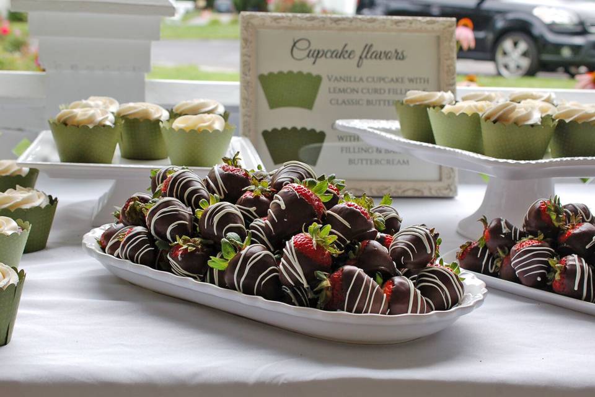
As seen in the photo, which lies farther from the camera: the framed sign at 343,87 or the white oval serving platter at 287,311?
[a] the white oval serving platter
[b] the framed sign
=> [b]
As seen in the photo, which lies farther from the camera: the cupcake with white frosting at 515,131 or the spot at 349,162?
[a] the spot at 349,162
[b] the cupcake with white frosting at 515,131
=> [a]
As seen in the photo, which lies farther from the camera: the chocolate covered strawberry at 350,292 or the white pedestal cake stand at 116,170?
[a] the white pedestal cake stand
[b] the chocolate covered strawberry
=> [a]
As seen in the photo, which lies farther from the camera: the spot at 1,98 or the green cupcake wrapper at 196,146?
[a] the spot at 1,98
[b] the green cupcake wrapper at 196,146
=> [a]
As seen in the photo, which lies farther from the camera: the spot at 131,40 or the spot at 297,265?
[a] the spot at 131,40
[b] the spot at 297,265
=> [a]
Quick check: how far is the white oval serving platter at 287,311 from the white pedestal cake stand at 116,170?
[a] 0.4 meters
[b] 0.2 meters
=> [a]
